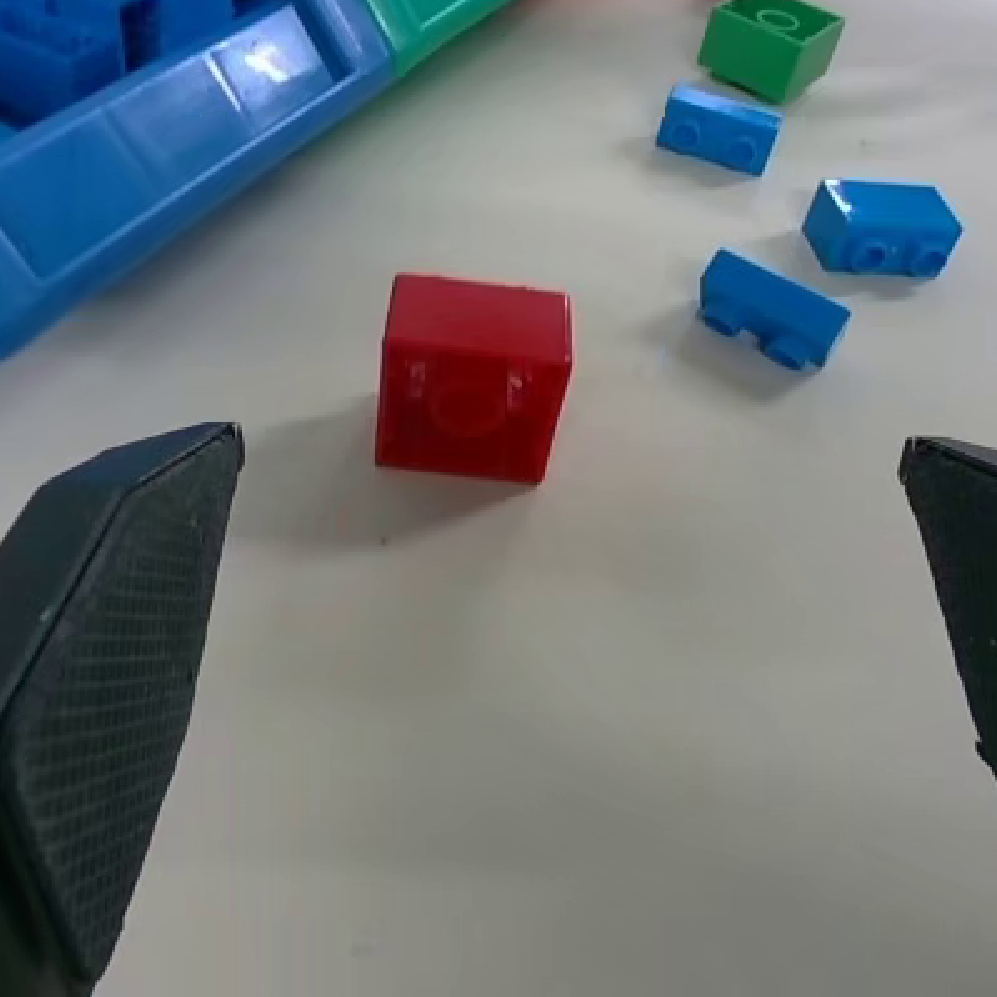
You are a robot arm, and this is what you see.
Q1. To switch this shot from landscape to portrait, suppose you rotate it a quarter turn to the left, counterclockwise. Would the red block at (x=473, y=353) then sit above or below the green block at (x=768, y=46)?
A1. Below.

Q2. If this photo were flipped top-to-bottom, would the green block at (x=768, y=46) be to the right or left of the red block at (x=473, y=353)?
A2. Right.

